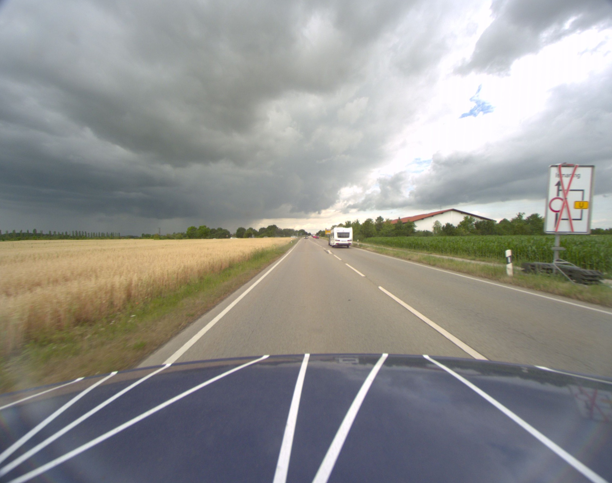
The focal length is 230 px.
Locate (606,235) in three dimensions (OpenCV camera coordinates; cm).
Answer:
(826, -17, 627)

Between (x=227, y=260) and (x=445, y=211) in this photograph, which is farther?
(x=445, y=211)

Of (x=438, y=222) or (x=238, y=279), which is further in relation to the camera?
(x=438, y=222)

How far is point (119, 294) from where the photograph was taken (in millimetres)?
4759

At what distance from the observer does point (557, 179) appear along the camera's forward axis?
670 centimetres

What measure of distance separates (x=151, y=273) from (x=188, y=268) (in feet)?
3.90

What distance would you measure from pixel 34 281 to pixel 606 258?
66.8 feet

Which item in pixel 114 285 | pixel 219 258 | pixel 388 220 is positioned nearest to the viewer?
pixel 114 285

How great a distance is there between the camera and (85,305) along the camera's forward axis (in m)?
3.95

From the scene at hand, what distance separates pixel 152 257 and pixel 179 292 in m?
4.54

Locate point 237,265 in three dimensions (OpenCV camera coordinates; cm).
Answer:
(-309, 111, 1052)

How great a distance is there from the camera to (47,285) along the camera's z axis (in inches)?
202

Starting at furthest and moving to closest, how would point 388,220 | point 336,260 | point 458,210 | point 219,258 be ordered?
1. point 458,210
2. point 388,220
3. point 336,260
4. point 219,258

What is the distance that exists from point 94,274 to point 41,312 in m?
2.89

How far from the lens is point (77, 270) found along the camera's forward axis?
6.34 metres

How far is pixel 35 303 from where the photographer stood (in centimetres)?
429

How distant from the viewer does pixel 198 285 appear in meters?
7.48

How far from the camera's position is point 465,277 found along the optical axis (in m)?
9.10

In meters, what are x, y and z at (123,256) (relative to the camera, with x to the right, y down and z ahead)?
(-8.36, 0.68, 10.64)

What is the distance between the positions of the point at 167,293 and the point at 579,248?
1962cm

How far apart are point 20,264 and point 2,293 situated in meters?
5.11

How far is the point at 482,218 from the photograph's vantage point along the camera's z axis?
239ft

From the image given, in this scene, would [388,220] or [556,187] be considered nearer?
[556,187]
